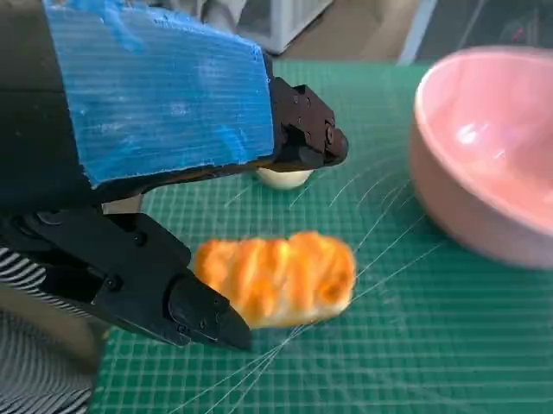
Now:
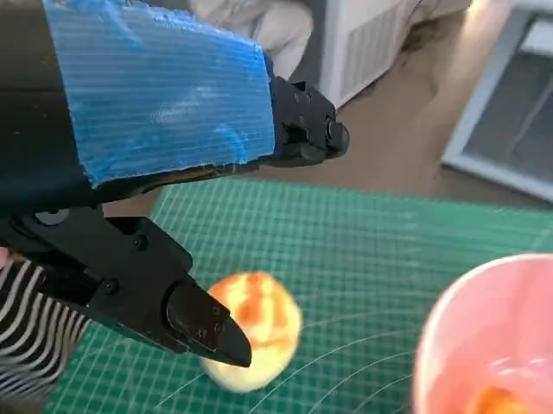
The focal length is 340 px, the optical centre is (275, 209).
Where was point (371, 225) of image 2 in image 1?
[356, 84]
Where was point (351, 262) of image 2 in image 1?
[345, 109]
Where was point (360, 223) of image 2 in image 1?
[347, 84]
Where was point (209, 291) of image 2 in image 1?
hidden
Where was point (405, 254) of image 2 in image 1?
[385, 100]
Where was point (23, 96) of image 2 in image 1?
on the gripper
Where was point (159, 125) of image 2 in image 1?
on the gripper
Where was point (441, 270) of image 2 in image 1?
hidden
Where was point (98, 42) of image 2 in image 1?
on the gripper
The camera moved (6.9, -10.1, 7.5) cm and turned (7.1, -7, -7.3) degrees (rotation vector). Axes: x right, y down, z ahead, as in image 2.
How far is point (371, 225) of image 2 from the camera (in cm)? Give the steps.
In image 1: (356, 84)
Lens distortion: small
With the camera's turn undone = (356, 84) rotated by (-7.1, 7, 7.3) degrees = (411, 140)
Shift in y = 140 − 225 = -85 px
Pixels from centre = 140 − 209 = -69 px
Depth = (focal length × move down − pixels from centre × move ahead) / shift = (340 × (-10.1) − (-69) × 7.5) / (-85) = (-3434 − (-517.5)) / (-85) = -2916.5 / (-85) = 34.3 cm
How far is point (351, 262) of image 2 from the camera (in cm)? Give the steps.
In image 1: (345, 109)
Lens distortion: small
With the camera's turn undone = (345, 109) rotated by (-7.1, 7, 7.3) degrees = (397, 163)
Shift in y = 163 − 262 = -99 px
Pixels from centre = 163 − 209 = -46 px
Depth = (focal length × move down − pixels from centre × move ahead) / shift = (340 × (-10.1) − (-46) × 7.5) / (-99) = (-3434 − (-345)) / (-99) = -3089 / (-99) = 31.2 cm
